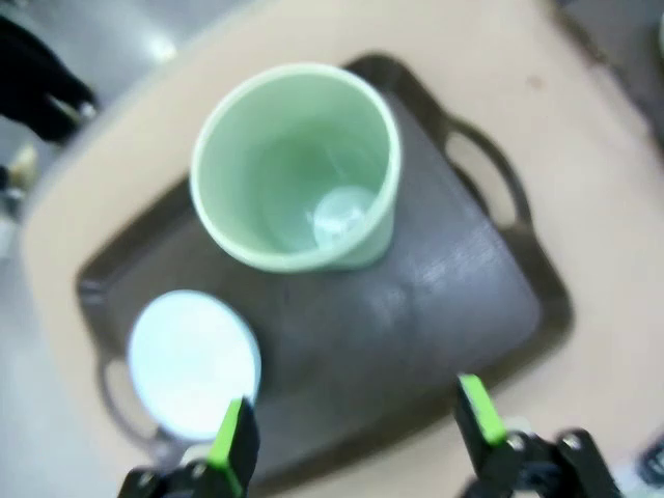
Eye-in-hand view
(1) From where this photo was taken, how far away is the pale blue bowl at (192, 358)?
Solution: 27 centimeters.
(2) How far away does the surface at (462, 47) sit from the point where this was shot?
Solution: 30 centimeters.
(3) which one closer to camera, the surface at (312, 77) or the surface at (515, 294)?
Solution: The surface at (312, 77).
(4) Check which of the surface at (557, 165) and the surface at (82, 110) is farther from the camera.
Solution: The surface at (82, 110).
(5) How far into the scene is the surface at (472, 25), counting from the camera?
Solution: 30 centimeters.
